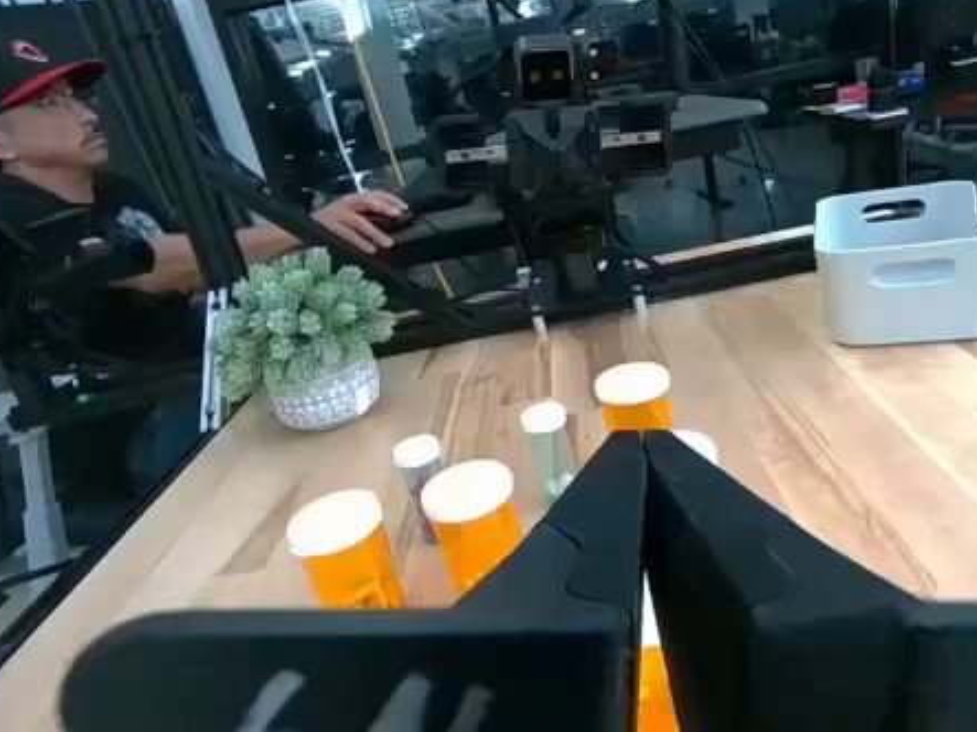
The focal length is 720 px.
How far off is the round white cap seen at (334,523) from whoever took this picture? 34.5 cm
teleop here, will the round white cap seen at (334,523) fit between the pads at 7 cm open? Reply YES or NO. YES
